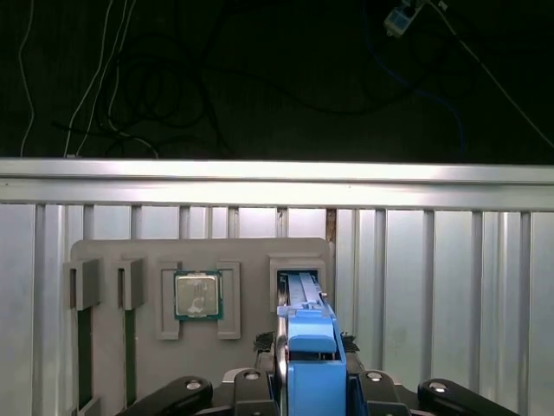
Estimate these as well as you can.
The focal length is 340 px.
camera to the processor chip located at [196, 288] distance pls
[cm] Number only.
25.9
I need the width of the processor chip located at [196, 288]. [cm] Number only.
3.4
